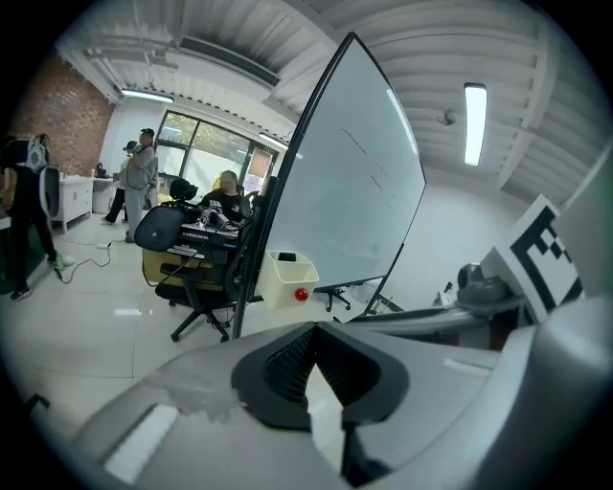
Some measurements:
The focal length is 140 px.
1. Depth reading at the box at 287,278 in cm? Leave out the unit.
35.7
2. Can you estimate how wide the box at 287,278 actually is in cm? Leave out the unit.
13.3
